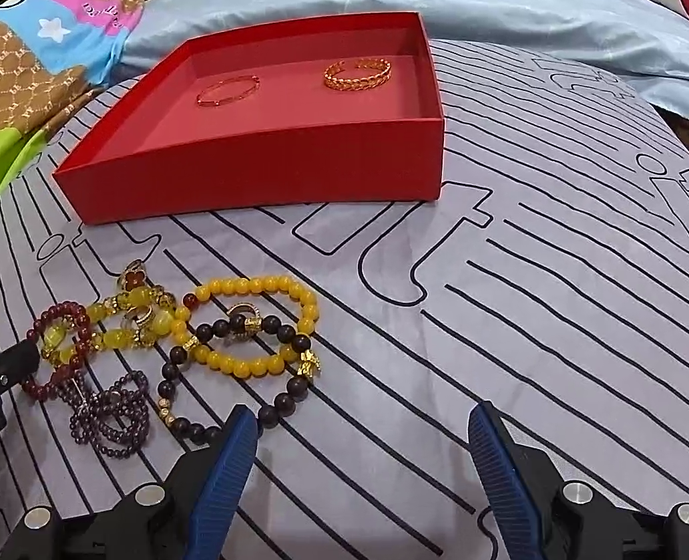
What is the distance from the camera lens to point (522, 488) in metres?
0.073

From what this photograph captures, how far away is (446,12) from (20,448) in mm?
589

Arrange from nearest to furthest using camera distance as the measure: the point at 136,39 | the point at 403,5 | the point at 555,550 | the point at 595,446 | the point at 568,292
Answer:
the point at 555,550, the point at 595,446, the point at 568,292, the point at 403,5, the point at 136,39

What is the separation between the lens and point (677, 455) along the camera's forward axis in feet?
0.380

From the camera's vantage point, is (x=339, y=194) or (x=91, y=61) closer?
(x=339, y=194)

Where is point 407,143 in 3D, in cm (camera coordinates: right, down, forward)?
(3.0, -6.6, 19.1)

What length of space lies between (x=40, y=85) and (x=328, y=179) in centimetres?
53.3

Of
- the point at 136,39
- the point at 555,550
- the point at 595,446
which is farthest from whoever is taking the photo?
the point at 136,39

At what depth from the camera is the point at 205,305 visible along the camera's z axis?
19.6cm

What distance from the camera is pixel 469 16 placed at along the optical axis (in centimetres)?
43.2

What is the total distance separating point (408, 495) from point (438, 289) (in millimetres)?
92

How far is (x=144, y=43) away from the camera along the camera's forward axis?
0.498 metres

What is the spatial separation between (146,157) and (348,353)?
153 mm

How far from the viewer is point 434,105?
21.0 centimetres

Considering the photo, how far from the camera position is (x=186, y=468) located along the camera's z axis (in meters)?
0.083

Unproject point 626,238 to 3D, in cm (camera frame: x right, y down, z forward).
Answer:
(15.4, -2.6, 18.9)

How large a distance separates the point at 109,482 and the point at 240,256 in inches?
5.12

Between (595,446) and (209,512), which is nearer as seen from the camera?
(209,512)

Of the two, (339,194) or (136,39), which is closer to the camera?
(339,194)

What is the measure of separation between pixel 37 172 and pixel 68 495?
0.350 metres

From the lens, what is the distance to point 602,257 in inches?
7.21

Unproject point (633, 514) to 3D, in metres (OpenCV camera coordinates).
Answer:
(0.061, 0.048, 0.061)

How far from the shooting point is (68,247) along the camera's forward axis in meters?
0.244
